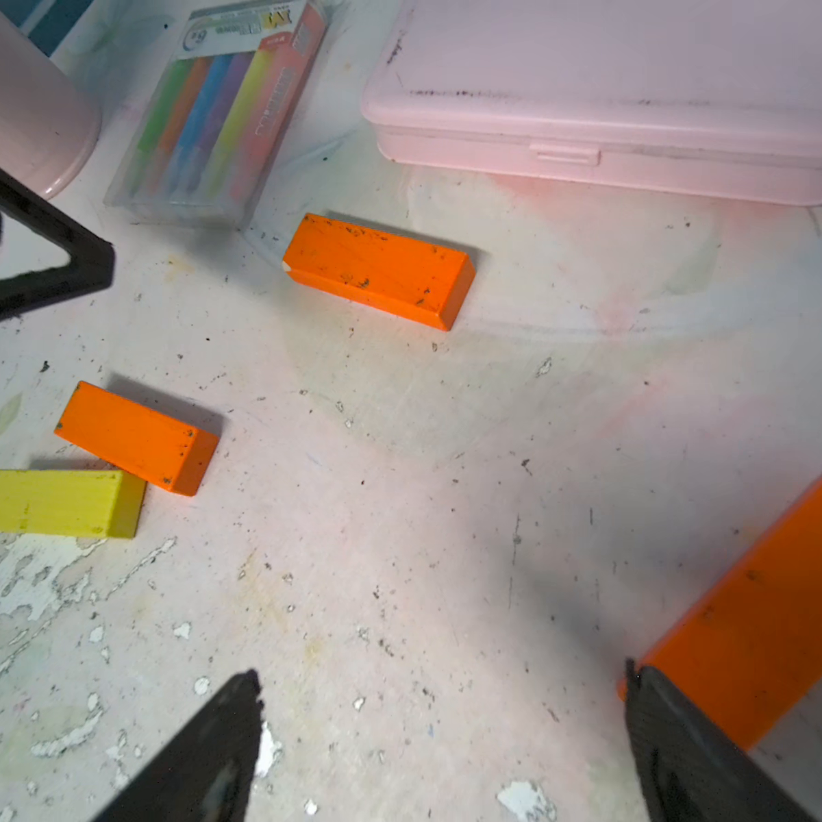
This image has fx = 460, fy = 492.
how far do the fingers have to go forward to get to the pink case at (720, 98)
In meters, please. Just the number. 0.121
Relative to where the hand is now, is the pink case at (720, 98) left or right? right
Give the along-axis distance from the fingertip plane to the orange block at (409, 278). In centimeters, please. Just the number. 13.9
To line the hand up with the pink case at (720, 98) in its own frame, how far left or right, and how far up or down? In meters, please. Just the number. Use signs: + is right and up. (0.094, 0.110)
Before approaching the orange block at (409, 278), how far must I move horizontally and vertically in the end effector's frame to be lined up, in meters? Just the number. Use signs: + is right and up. (-0.011, 0.052)
